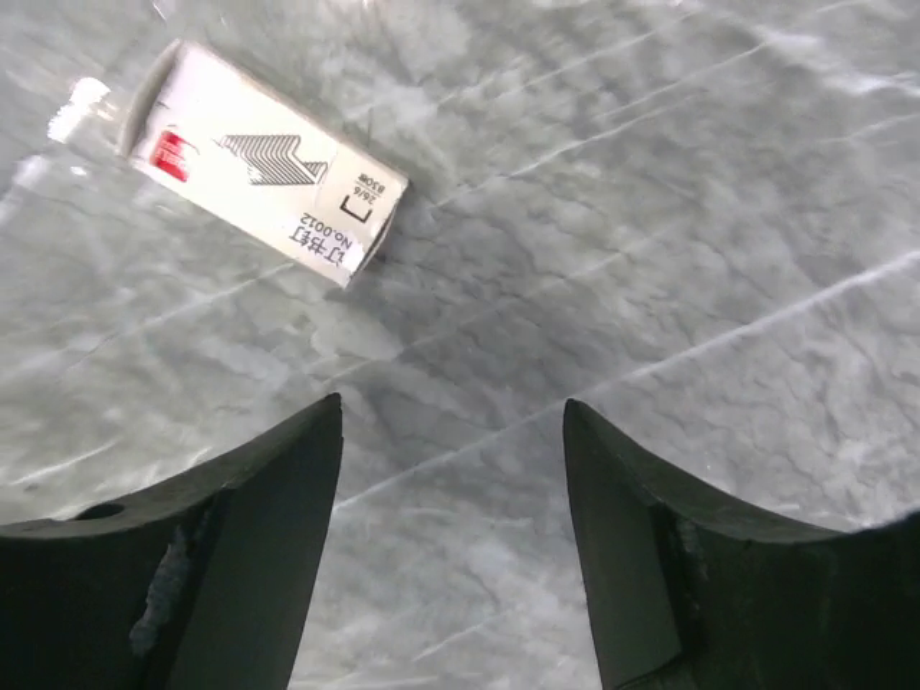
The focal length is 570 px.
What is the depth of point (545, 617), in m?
0.219
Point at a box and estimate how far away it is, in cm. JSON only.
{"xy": [206, 130], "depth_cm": 12.4}
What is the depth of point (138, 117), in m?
0.122
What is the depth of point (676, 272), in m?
0.171
